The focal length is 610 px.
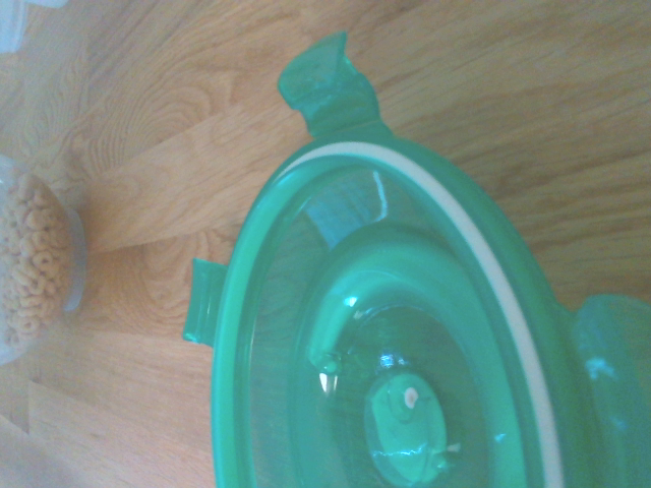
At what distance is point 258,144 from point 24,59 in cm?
41.2

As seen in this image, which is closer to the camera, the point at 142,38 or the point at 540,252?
the point at 540,252

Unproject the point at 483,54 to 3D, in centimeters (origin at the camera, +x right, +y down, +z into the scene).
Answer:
(3.9, -4.6, 15.5)

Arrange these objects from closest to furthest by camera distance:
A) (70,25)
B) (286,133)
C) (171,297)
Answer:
(286,133), (171,297), (70,25)

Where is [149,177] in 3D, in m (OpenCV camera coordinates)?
(-0.094, -0.033, 0.329)

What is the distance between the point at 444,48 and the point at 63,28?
378mm

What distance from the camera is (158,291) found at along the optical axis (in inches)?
12.56

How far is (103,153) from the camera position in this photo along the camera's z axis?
0.39 metres

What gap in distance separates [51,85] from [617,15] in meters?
0.46

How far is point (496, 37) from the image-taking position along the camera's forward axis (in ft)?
0.50

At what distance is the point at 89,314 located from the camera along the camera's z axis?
40.9 cm

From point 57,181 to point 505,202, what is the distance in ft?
1.33

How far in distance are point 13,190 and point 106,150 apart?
2.31 inches

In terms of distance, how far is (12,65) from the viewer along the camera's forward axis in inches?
23.14

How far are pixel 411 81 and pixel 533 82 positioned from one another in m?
0.04

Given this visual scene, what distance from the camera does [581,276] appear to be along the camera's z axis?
135 mm

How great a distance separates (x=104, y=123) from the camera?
0.39 meters

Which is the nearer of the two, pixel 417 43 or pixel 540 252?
pixel 540 252

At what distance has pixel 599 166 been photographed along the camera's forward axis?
0.430ft

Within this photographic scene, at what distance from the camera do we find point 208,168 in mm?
275

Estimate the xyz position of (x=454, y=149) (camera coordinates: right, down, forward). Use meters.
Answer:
(0.033, -0.023, 0.163)

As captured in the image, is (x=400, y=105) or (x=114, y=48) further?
(x=114, y=48)

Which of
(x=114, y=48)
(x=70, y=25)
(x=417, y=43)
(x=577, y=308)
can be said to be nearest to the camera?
(x=577, y=308)
